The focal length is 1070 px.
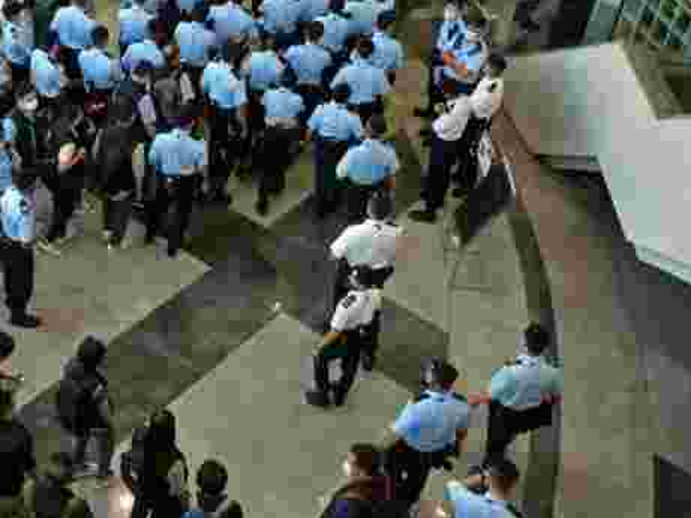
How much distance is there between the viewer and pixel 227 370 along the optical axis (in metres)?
7.72

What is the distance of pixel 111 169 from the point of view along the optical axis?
27.1ft

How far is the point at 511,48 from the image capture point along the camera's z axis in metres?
10.7

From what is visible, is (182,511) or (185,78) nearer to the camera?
(182,511)

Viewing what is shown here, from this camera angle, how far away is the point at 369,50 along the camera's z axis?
914 centimetres

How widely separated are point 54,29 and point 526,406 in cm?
545

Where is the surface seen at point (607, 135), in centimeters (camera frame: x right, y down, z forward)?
(222, -106, 958)

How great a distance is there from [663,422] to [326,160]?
3286mm

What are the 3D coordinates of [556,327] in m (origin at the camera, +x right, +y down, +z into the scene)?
(1.59, 0.52, 8.49)

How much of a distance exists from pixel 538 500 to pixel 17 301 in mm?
3834

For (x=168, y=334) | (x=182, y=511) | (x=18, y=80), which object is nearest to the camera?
(x=182, y=511)

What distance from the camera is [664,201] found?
28.3 ft

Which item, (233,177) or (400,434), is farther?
(233,177)

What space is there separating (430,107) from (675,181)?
2.78 meters

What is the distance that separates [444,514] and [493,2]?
27.1 ft

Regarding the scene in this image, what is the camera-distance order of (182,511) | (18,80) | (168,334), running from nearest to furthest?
(182,511), (168,334), (18,80)

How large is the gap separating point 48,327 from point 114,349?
0.55 meters

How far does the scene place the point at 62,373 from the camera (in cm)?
745

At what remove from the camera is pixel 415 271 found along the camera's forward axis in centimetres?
899

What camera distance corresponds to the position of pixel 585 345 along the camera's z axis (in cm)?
829

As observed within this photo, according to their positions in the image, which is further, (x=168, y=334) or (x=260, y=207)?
(x=260, y=207)

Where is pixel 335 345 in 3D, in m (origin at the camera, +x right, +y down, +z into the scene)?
(-0.08, 0.56, 7.09)

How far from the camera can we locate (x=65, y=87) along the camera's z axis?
9.13 m
